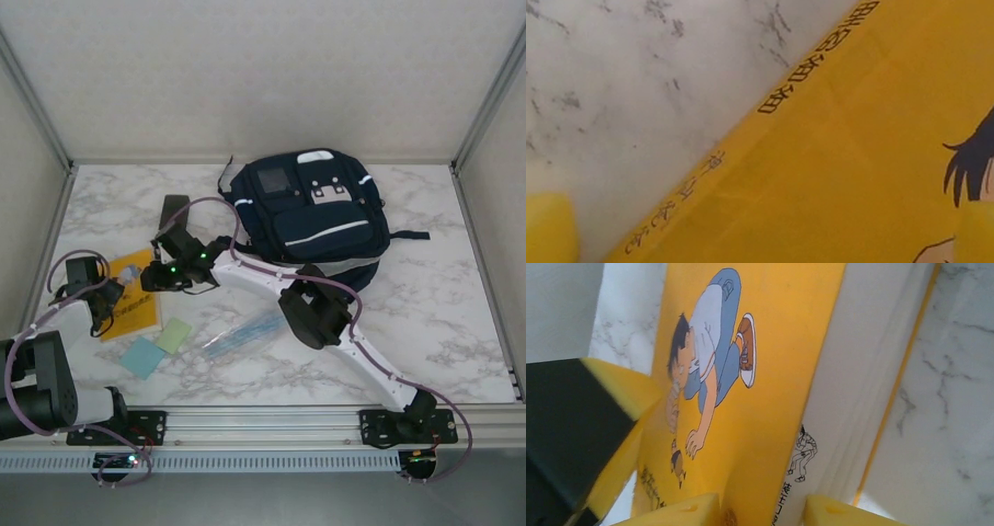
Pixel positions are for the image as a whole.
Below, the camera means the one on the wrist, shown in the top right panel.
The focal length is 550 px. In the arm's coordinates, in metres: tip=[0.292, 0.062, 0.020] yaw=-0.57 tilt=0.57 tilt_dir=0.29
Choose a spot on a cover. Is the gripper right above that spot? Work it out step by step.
Cover: at (876, 171)
Where the gripper would land: (770, 262)
Offset right in the image ≈ 0.016 m
Offset up in the image ≈ 0.016 m
Image right, in the arm's axes = (cos(yaw), sin(yaw)) = (cos(-0.57), sin(-0.57)) = (0.842, -0.540)
Image up, in the arm's axes = (-sin(yaw), cos(yaw)) = (0.540, 0.842)
Move = offset right · image right + offset up · image up = 0.016 · (0.842, -0.540) + 0.016 · (0.540, 0.842) = (0.022, 0.005) m
New position = tip + move = (0.292, 0.062) + (0.022, 0.005) = (0.314, 0.067) m
Length of the move = √(0.022² + 0.005²) = 0.023 m
Lined up (within 0.02 m)? 0.023 ≥ 0.02, so no
